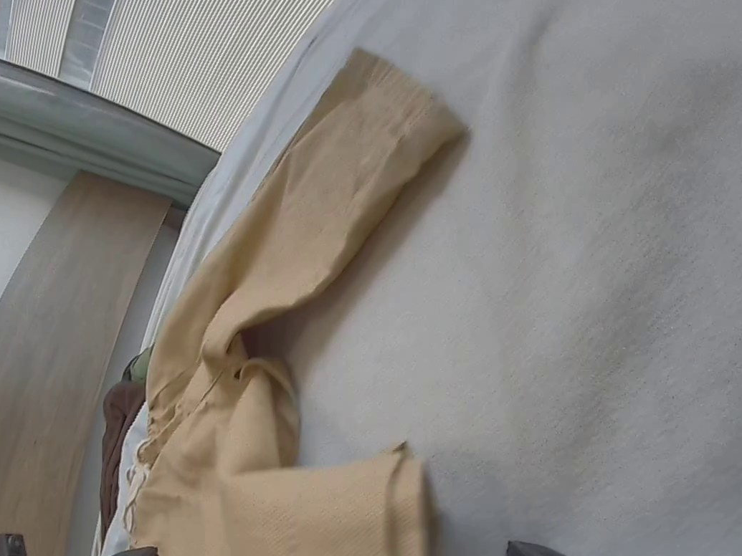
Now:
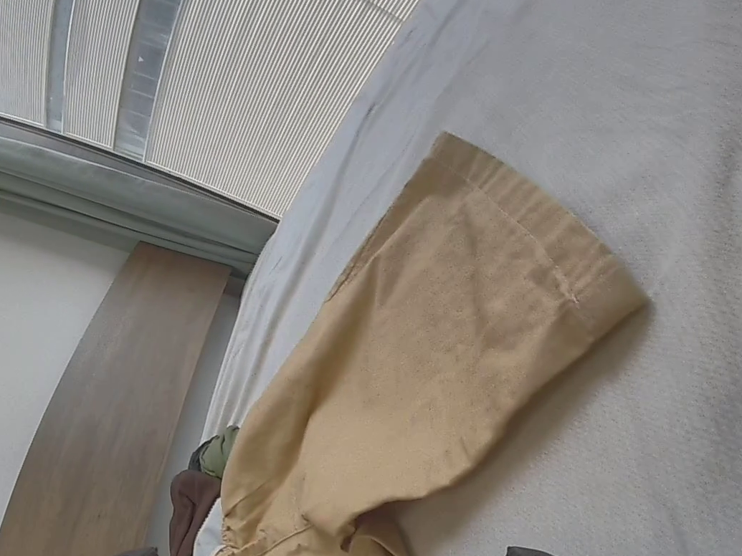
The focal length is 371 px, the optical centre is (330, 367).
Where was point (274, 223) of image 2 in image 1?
[217, 155]
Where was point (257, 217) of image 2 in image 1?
[200, 149]
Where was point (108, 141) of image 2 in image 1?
[53, 69]
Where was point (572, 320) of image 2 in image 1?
[406, 147]
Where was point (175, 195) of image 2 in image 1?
[118, 123]
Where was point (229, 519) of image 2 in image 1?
[153, 412]
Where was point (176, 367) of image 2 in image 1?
[113, 295]
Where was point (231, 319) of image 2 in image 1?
[170, 248]
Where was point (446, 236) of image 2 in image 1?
[345, 127]
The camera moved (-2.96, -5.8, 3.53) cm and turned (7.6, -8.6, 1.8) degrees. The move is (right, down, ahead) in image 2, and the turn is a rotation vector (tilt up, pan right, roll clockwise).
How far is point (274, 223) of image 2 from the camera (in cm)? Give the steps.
In image 1: (217, 155)
Lens distortion: too large to triangulate
Estimated depth: about 129.3 cm
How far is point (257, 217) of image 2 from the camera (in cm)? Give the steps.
In image 1: (200, 149)
Lens distortion: too large to triangulate
Estimated depth: about 127.2 cm
